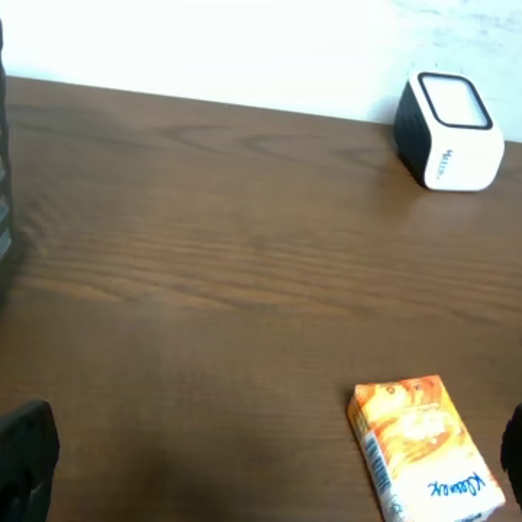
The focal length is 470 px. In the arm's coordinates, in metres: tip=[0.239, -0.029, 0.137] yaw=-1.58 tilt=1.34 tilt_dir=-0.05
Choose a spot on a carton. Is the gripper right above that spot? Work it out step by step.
Carton: pixel (422, 445)
Going straight down, the gripper lands: below the picture
Offset right in the picture ≈ 0.101 m
Offset up in the picture ≈ 0.077 m
Picture right, in the arm's axes = (cos(yaw), sin(yaw)) = (cos(-1.58), sin(-1.58)) = (-0.009, -1.000)
Picture up, in the arm's axes = (-sin(yaw), cos(yaw)) = (1.000, -0.009)
Move = offset right · picture right + offset up · picture up = 0.101 · (-0.009, -1.000) + 0.077 · (1.000, -0.009) = (0.076, -0.102) m
New position = tip + move = (0.239, -0.029) + (0.076, -0.102) = (0.315, -0.131) m
Length of the move = √(0.076² + (-0.102)²) = 0.127 m
Lined up (within 0.02 m)? 0.127 ≥ 0.02, so no
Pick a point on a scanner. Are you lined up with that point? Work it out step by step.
Scanner: pixel (447, 131)
Going straight down, the gripper lands: below the picture
Offset right in the picture ≈ 0.183 m
Offset up in the picture ≈ 0.389 m
Picture right, in the arm's axes = (cos(yaw), sin(yaw)) = (cos(-1.58), sin(-1.58)) = (-0.009, -1.000)
Picture up, in the arm's axes = (-sin(yaw), cos(yaw)) = (1.000, -0.009)
Move = offset right · picture right + offset up · picture up = 0.183 · (-0.009, -1.000) + 0.389 · (1.000, -0.009) = (0.387, -0.187) m
New position = tip + move = (0.239, -0.029) + (0.387, -0.187) = (0.626, -0.216) m
Length of the move = √(0.387² + (-0.187)²) = 0.430 m
Lined up (within 0.02 m)? 0.430 ≥ 0.02, so no
